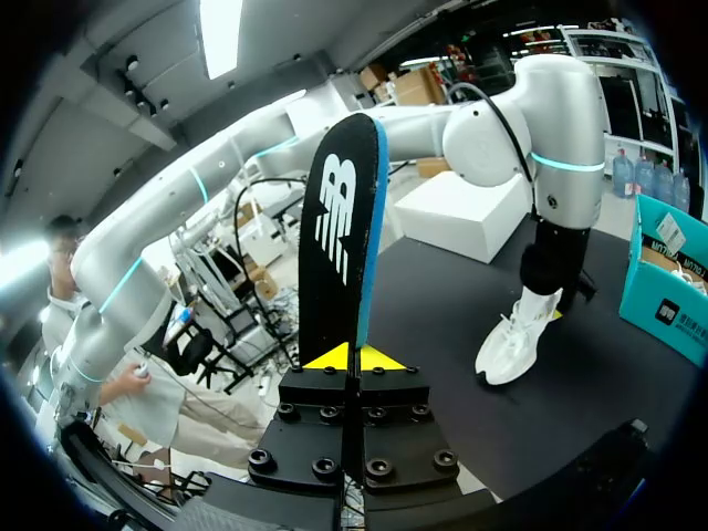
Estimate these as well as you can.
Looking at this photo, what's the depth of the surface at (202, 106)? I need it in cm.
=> Depth: 312.0 cm.
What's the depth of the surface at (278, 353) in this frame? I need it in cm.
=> Around 183.8 cm.
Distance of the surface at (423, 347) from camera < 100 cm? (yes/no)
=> yes
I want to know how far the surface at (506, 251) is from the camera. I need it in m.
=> Roughly 0.573 m.
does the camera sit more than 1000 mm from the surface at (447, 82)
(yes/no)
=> yes
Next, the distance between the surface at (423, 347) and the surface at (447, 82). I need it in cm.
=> Somewhere around 349.1 cm.
